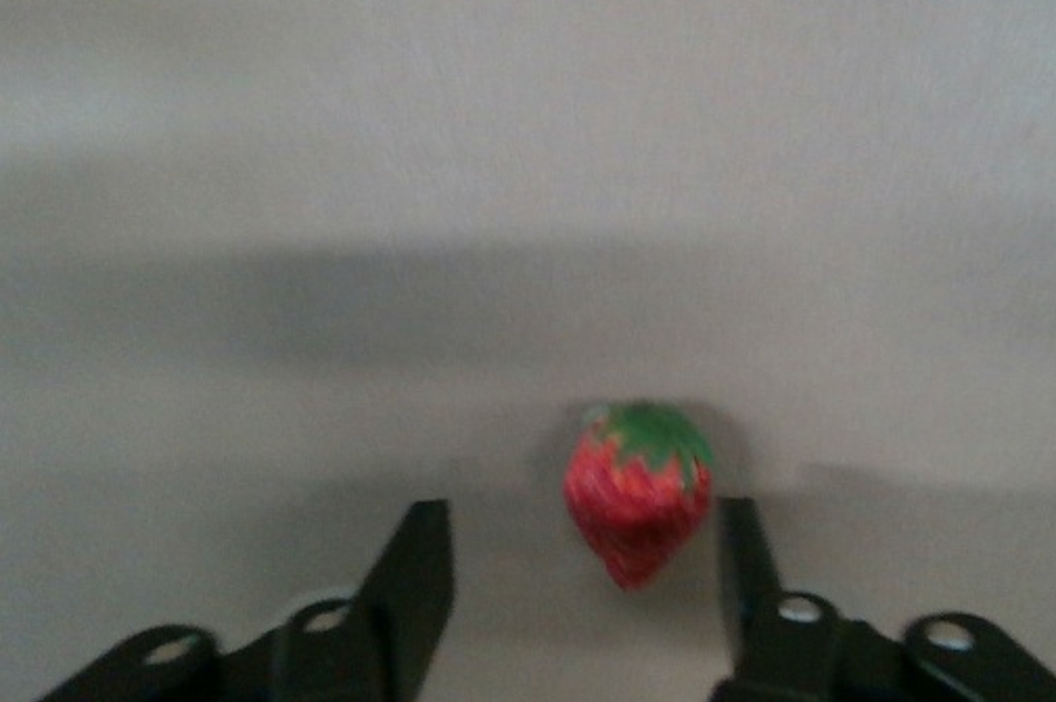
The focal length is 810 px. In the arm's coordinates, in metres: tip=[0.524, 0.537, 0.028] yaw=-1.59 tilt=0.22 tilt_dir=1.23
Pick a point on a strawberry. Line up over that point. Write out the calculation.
Strawberry: at (638, 473)
Going straight down, the gripper lands at: (589, 527)
Error right in the image ≈ 0.011 m
Error up in the image ≈ 0.012 m
Image right, in the arm's axes = (cos(yaw), sin(yaw)) = (cos(-1.59), sin(-1.59)) = (-0.019, -1.000)
Image up, in the arm's axes = (-sin(yaw), cos(yaw)) = (1.000, -0.019)
Move = error right × image right + error up × image up = 0.011 × (-0.019, -1.000) + 0.012 × (1.000, -0.019) = (0.012, -0.011) m
New position = tip + move = (0.524, 0.537) + (0.012, -0.011) = (0.536, 0.526) m
Length of the move = √(0.012² + (-0.011)²) = 0.016 m
Lined up before moving (within 0.02 m)? 0.016 < 0.02, so yes
